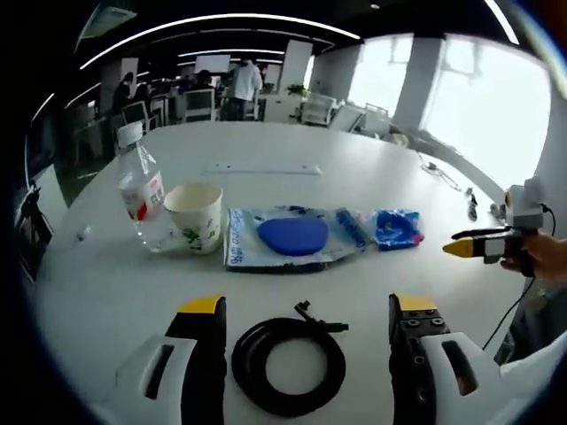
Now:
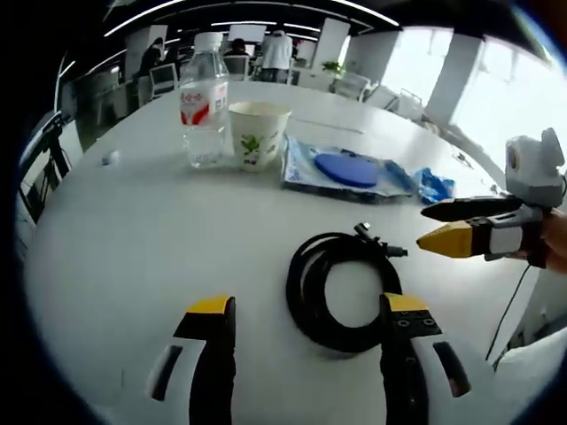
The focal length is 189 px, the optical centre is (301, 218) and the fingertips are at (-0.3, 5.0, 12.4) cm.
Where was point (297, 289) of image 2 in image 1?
[243, 370]
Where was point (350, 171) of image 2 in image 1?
[295, 238]
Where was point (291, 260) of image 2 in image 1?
[234, 349]
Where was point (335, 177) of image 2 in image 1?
[278, 249]
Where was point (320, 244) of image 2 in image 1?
[260, 330]
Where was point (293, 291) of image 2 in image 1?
[239, 373]
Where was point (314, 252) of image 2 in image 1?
[258, 336]
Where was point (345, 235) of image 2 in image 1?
[284, 319]
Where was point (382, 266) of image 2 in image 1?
[323, 341]
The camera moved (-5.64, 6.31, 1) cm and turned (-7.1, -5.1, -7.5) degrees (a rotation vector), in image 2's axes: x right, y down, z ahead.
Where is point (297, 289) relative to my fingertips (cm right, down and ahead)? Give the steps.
Match in image 1: (243, 370)
Lens distortion: too large to triangulate
Depth by eye ≈ 13.8 cm
Right of the camera ≈ -0.3 cm
Down from the camera ≈ 5.5 cm
Offset = (right, down, depth) - fingertips = (-0.3, 5.5, 13.8) - (-0.3, 5.0, 12.4) = (0.0, 0.5, 1.4) cm
Between the fingers? maybe
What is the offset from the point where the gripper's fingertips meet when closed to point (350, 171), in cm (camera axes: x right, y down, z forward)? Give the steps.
Match in image 1: (295, 238)
Lens distortion: small
With the camera's turn undone = (295, 238) rotated by (7.1, 5.1, 7.5) degrees = (311, 215)
Disparity in y = 215 - 171 = 44 px
Pixels from centre = 215 - 218 = -3 px
Depth = (focal length · move down - pixels from centre · move ahead) / disparity = (189 · 6.31 - (-3) · 1) / 44 = (1192.59 - (-3)) / 44 = 1195.59 / 44 = 27.2 cm
Right of the camera ≈ 7.4 cm
Down from the camera ≈ -7.1 cm
Offset = (right, down, depth) - fingertips = (7.4, -7.1, 27.2) - (-0.3, 5.0, 12.4) = (7.7, -12.1, 14.8) cm
Between the fingers? no
